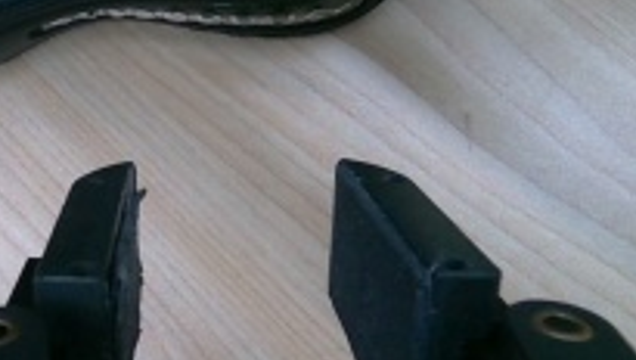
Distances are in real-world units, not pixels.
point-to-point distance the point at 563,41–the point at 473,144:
3 cm
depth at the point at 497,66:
18 cm
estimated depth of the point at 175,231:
17 cm
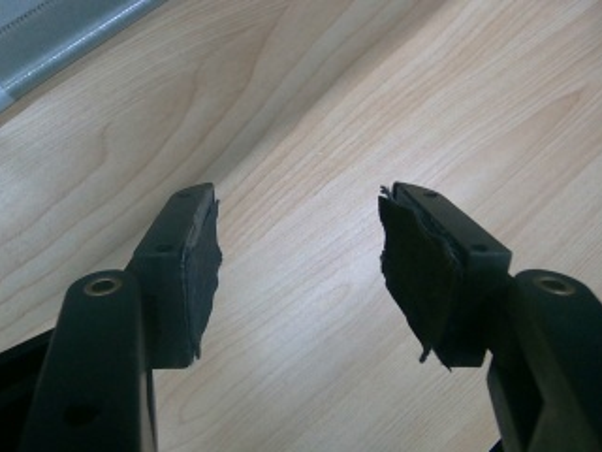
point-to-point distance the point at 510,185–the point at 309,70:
13 cm
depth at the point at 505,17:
25 cm
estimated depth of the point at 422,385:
22 cm
